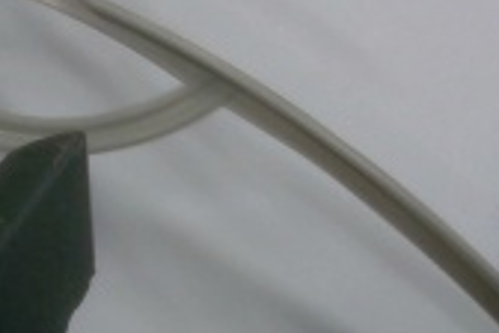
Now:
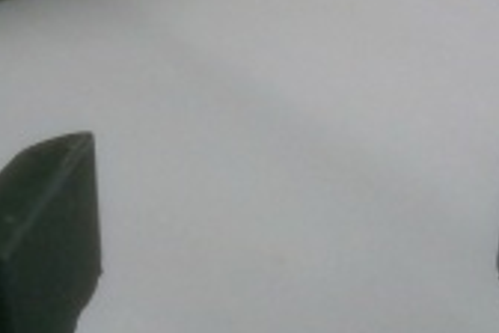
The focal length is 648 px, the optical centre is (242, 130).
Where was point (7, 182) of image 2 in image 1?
on the gripper
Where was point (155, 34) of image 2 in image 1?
out of view
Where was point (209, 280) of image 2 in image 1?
out of view
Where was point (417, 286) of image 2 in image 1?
[248, 265]
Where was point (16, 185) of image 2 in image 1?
on the gripper
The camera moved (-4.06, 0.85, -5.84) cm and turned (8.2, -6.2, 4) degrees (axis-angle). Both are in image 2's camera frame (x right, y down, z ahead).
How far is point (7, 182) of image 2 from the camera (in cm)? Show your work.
In image 1: it moves with the camera, so can't triangulate
Depth by eye ≈ 8.3 cm
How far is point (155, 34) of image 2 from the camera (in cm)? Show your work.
In image 1: out of view, so can't triangulate
Depth by eye ≈ 38.9 cm
